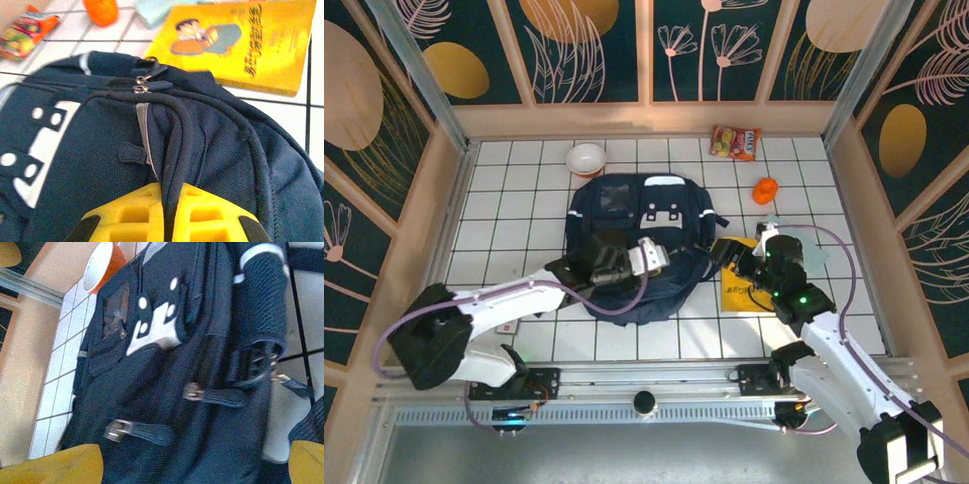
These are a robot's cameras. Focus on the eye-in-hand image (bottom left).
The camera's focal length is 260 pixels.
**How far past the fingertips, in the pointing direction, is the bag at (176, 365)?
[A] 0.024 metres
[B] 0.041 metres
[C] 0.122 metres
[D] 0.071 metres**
[C]

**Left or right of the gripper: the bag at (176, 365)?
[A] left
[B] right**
[A]

